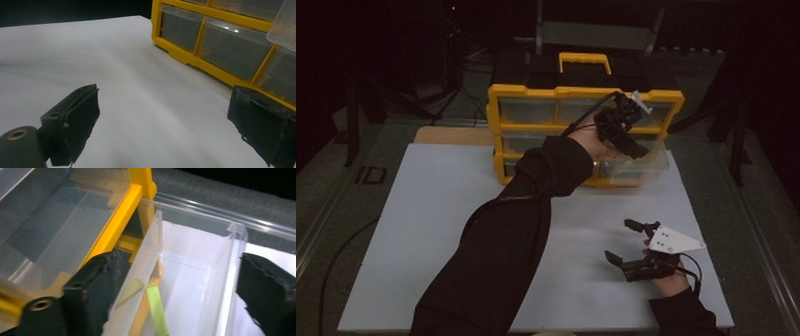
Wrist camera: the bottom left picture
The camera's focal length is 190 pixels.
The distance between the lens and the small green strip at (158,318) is 18.3 cm.
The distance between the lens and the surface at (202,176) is 123.4 cm.
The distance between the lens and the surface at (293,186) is 103.8 cm.
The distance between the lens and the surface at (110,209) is 14.4 cm.
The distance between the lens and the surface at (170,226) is 19.2 cm.
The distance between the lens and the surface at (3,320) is 7.8 cm.
